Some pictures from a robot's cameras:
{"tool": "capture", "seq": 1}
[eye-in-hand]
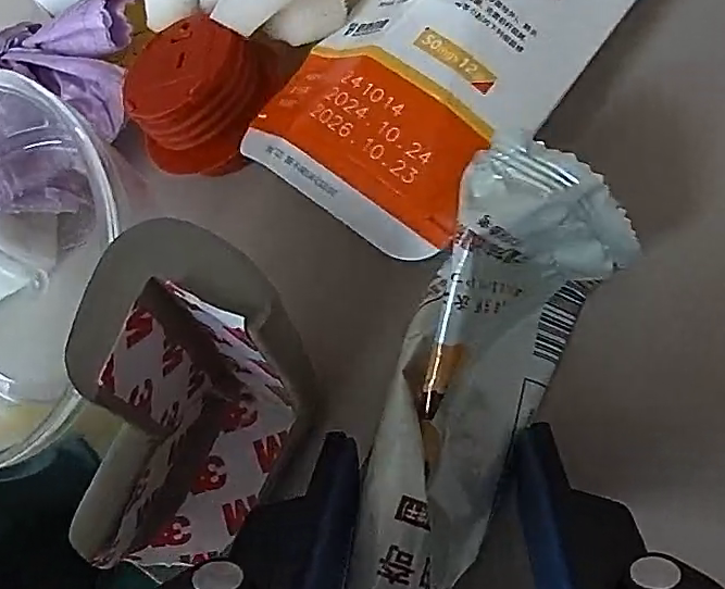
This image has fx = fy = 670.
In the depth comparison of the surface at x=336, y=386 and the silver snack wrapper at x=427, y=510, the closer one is the silver snack wrapper at x=427, y=510.
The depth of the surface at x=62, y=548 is 11.6 centimeters.
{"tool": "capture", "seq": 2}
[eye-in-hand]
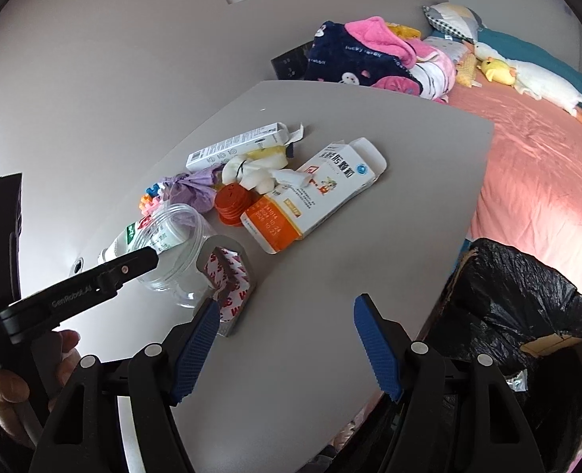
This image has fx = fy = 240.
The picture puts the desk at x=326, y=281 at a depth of 18.7 centimeters.
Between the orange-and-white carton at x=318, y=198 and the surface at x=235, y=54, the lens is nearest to the orange-and-white carton at x=318, y=198.
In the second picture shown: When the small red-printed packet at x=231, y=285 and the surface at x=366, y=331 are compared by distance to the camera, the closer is the surface at x=366, y=331.
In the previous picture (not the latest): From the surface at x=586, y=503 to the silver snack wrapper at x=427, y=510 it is 2.7 centimeters.
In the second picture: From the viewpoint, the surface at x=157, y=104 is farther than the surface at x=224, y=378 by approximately 19.0 centimeters.
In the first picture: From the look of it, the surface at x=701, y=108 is 13.6 centimeters from the camera.
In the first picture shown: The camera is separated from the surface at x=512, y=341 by 11.3 centimeters.
